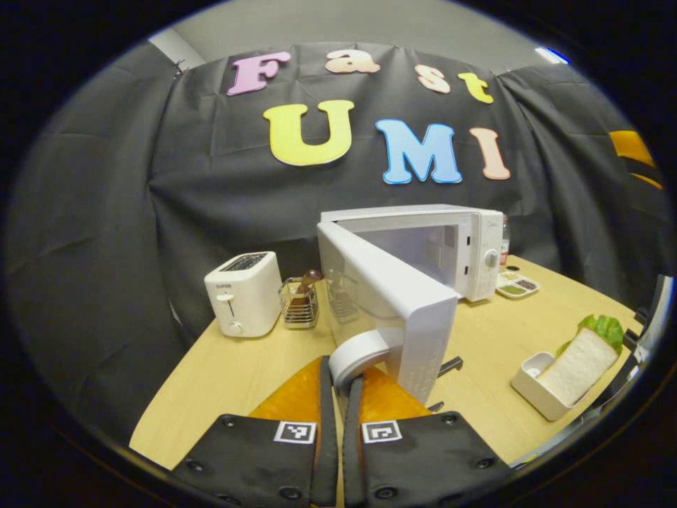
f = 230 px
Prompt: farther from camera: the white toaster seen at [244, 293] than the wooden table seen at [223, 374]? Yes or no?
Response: yes

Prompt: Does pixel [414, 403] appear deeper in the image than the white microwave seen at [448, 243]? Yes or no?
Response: no

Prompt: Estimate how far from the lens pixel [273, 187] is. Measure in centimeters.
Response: ~74.4 cm

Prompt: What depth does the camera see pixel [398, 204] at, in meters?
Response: ~0.829 m

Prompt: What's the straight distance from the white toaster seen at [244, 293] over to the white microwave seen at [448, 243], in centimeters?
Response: ~51.4 cm

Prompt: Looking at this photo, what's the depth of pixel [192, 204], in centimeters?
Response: ~69.4 cm

